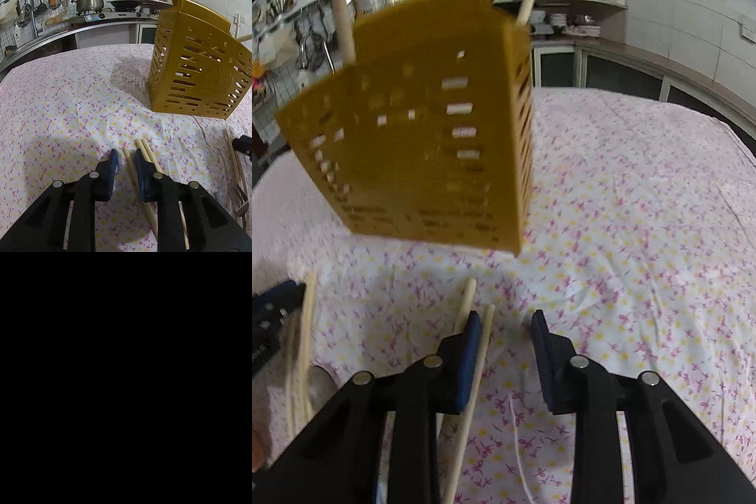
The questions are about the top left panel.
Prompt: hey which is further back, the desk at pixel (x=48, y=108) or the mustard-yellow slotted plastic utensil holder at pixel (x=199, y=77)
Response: the desk

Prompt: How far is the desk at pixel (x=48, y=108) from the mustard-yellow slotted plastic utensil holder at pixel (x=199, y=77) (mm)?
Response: ~207 mm

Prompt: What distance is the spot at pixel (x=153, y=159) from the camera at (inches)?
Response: ~4.7 in

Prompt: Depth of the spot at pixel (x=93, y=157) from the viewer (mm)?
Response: ~120 mm

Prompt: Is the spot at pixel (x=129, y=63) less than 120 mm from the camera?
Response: no

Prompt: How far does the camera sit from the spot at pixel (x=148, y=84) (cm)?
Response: ~18.7 cm

